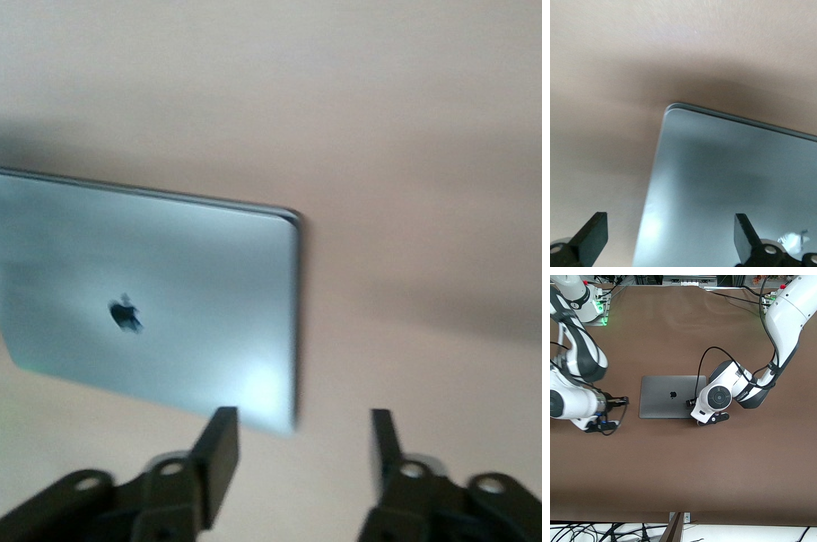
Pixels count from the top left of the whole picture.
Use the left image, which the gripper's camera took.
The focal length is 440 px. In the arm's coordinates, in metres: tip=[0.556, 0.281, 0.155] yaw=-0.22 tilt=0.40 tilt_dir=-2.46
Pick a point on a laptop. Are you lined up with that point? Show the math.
Laptop: at (141, 306)
Spot straight below the gripper: (375, 264)
Error right in the image ≈ -0.195 m
Error up in the image ≈ -0.054 m
Image right, in the arm's axes = (cos(yaw), sin(yaw)) = (cos(-0.22), sin(-0.22)) = (0.976, -0.218)
Image up, in the arm's axes = (-sin(yaw), cos(yaw)) = (0.218, 0.976)
Move = error right × image right + error up × image up = -0.195 × (0.976, -0.218) + (-0.054) × (0.218, 0.976) = (-0.202, -0.010) m
New position = tip + move = (0.556, 0.281) + (-0.202, -0.010) = (0.354, 0.271) m
Distance to move = √((-0.202)² + (-0.010)²) = 0.202 m
Lined up (within 0.02 m)? 0.202 ≥ 0.02, so no
